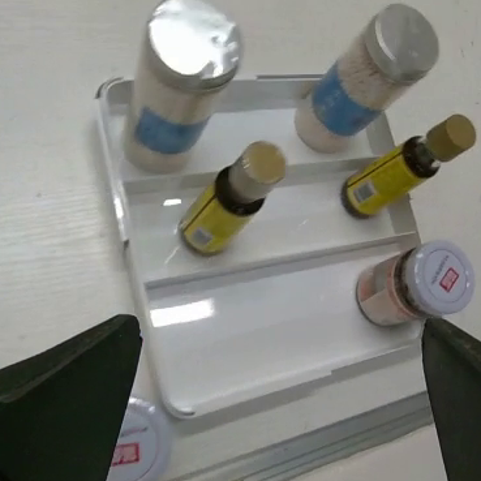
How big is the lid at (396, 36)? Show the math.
Physical size ≈ 5.6 cm
Edge pixels: (375, 15), (429, 70)
Size in the image = √((429 − 375)² + (70 − 15)²) = 77 px
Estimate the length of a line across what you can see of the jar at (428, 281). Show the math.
Physical size ≈ 10.7 cm
Edge pixels: (359, 302), (473, 268)
Size in the image = √((473 − 359)² + (302 − 268)²) = 119 px
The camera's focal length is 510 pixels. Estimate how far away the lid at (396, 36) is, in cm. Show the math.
Depth = focal length × physical size ÷ size in the image = 510 × 5.6 ÷ 77 = 37.1 cm
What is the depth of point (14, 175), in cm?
39.7
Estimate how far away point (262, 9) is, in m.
0.523
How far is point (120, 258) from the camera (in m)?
0.415
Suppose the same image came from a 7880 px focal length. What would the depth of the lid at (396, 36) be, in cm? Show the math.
Depth = focal length × physical size ÷ size in the image = 7880 × 5.6 ÷ 77 = 573.1 cm
